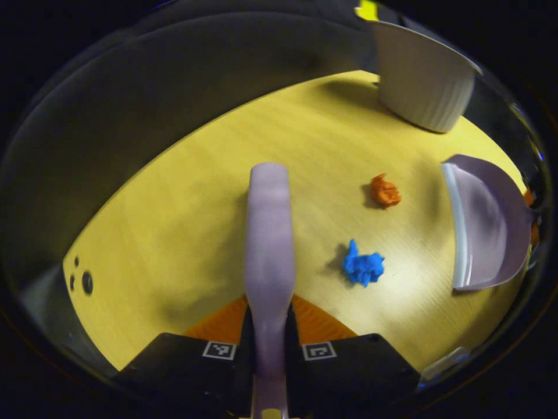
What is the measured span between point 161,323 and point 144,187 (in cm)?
21.7

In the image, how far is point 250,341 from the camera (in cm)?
7.8

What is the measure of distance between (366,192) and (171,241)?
228 millimetres

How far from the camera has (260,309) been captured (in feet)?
0.322

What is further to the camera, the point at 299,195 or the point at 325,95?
the point at 325,95

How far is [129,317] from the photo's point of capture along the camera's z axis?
0.437 ft

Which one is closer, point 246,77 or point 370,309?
point 370,309

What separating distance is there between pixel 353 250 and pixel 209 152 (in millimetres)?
232

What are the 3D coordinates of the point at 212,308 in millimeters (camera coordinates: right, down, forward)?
(-63, 108, 147)

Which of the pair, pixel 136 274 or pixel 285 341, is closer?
pixel 285 341

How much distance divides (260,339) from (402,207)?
20.4 centimetres

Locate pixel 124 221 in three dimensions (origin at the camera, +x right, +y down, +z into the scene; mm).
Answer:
(-224, 19, 201)

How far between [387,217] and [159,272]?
26.1 centimetres

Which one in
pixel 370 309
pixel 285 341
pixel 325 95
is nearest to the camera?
pixel 285 341

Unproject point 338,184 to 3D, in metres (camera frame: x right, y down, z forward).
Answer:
(0.067, -0.032, 0.200)

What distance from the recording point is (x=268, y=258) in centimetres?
11.3

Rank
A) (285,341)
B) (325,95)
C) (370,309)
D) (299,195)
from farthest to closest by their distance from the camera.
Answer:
(325,95), (299,195), (370,309), (285,341)

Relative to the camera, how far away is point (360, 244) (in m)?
0.169

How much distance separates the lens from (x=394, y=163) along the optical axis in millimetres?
211

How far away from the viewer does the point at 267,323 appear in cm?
9.3

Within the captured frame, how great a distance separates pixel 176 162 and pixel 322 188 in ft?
0.703

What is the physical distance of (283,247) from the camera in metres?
0.119

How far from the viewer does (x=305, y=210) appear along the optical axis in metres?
0.189
